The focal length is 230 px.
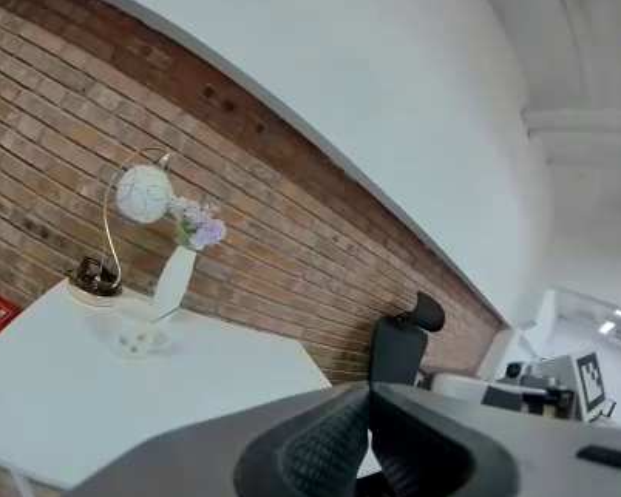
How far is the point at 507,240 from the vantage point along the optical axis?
139.7 cm

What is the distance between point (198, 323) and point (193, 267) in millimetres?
174

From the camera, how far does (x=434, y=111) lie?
2.788 feet

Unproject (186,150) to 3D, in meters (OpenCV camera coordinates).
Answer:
(-0.381, -0.293, 0.677)

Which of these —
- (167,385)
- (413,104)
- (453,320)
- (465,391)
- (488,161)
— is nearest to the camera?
(465,391)

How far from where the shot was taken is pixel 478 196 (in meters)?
1.103

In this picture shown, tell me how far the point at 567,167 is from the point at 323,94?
2.695 m

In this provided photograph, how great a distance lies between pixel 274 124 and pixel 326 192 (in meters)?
0.303

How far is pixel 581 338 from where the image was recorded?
3.045 metres

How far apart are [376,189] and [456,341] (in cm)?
159.6

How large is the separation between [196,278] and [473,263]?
1.444 m

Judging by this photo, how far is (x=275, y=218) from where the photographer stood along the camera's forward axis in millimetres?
831

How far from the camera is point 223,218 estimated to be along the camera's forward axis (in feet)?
2.491

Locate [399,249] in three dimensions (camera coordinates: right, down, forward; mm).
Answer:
(436, 0, 1097)

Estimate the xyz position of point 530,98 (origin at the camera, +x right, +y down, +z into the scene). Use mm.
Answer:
(1728, -1354, 1231)

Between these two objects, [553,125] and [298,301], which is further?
[553,125]

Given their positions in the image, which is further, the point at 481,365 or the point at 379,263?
the point at 481,365

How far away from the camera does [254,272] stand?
2.731ft

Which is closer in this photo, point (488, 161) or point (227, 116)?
point (227, 116)

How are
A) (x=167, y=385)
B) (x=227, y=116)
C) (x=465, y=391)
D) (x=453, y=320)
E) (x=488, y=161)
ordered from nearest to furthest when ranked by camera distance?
(x=465, y=391)
(x=167, y=385)
(x=227, y=116)
(x=488, y=161)
(x=453, y=320)

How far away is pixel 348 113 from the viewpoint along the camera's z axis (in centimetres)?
70.4

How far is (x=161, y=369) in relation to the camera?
0.437m

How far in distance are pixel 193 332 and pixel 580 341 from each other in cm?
753.4
